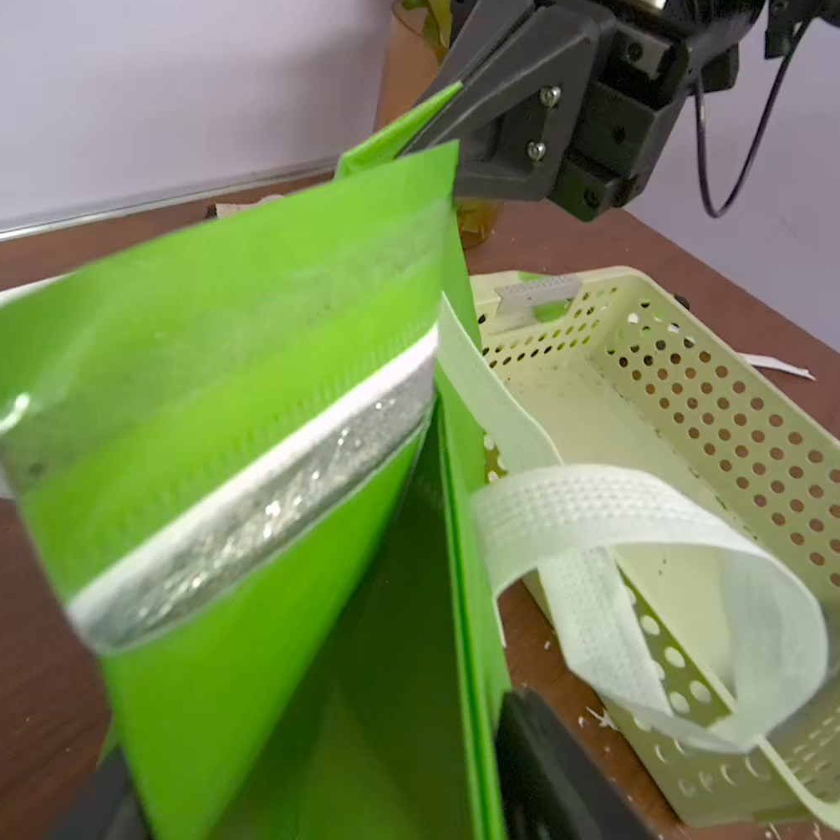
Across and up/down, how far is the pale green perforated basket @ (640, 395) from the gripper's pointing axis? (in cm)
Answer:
right 24.4; down 12.9
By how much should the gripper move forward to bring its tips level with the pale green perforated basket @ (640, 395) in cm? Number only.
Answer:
33.5
